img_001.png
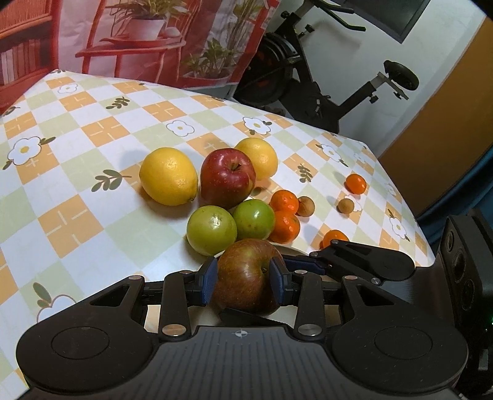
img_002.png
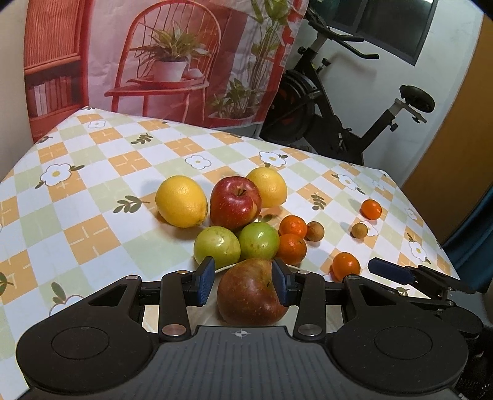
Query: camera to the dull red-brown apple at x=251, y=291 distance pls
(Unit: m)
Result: 0.164 metres.
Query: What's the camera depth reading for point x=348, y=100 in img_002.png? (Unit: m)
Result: 1.282 metres.
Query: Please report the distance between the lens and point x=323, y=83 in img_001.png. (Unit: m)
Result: 1.286 metres.
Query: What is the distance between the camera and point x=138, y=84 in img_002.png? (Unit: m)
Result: 0.673 metres.
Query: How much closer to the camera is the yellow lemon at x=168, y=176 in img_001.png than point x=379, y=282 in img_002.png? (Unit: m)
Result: 0.075 metres.
